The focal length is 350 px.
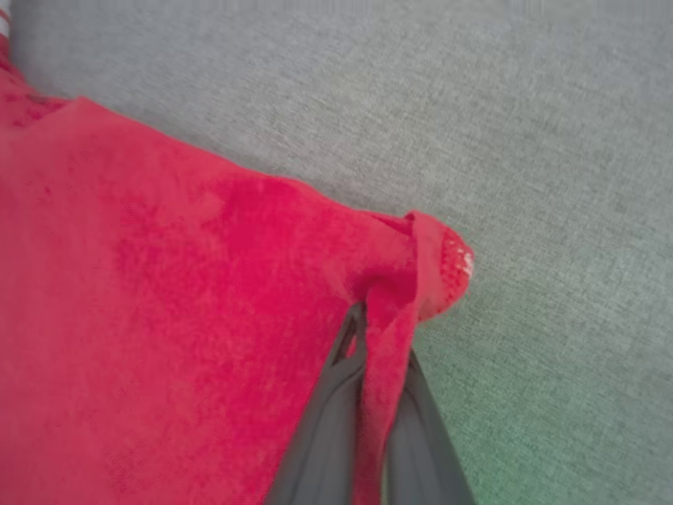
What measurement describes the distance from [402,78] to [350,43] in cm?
2.9

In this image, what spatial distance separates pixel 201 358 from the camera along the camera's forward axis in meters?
0.127

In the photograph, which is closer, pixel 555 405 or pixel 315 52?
pixel 555 405

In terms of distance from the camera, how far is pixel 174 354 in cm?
12.9

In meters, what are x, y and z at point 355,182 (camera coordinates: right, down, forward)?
(0.007, -0.026, 0.130)

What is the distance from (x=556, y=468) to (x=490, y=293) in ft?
0.190

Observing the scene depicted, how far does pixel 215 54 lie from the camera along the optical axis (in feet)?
0.510

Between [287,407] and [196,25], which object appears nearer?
[287,407]

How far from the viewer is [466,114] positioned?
0.130 meters

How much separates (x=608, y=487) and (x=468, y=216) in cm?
9.7

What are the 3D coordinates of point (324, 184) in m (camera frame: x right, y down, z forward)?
(-0.004, -0.026, 0.132)

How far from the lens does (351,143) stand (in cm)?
13.4

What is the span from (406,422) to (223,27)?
0.175m

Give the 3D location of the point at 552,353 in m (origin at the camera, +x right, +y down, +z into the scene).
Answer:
(0.071, 0.033, 0.108)

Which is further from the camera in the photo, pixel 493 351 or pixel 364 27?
pixel 364 27

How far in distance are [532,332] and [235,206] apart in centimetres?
11.1

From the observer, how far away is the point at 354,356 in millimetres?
78

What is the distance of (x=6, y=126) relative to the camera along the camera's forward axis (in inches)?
5.92

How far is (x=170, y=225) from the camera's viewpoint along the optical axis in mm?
134

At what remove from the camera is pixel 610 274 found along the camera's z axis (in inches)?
4.31

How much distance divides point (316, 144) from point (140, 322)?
93mm
